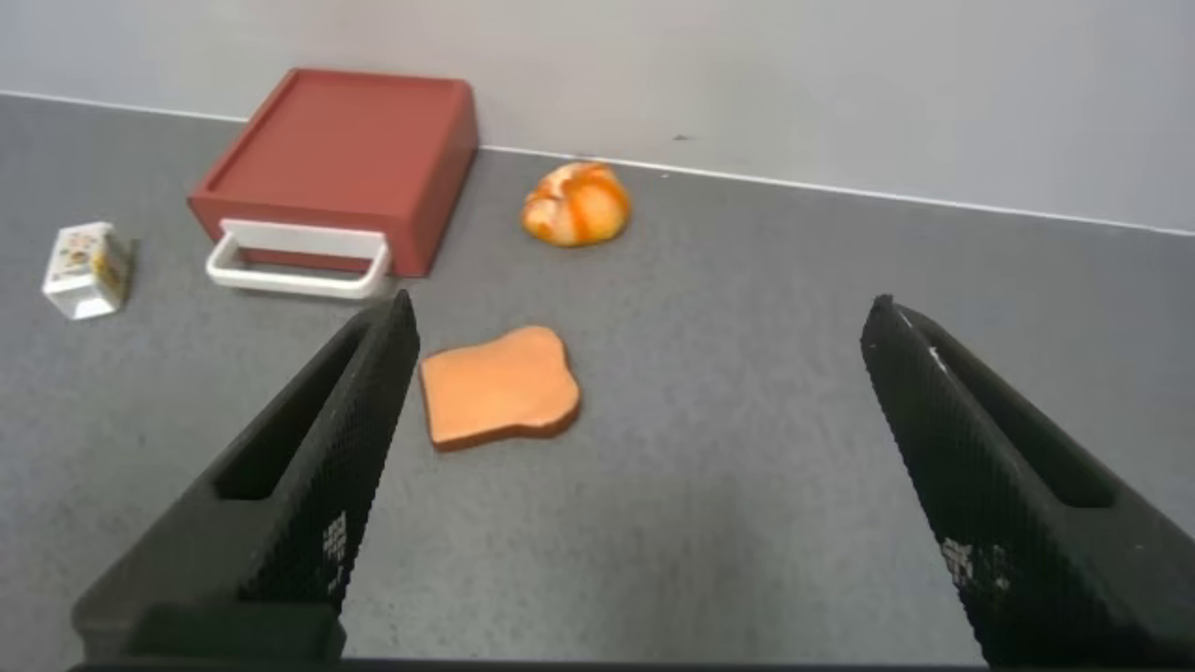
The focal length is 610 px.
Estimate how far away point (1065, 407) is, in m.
0.490
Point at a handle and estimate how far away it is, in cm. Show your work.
Location: (247, 234)
Endpoints: (213, 251), (387, 267)
Size in the image = √((387 - 213)² + (267 - 251)²) = 175 px
True size ≈ 15.5 cm
Distance = focal length · true size / size in the image = 610 · 15.5 / 175 = 54.0 cm
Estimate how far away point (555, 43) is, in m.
0.581
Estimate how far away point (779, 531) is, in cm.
42.5
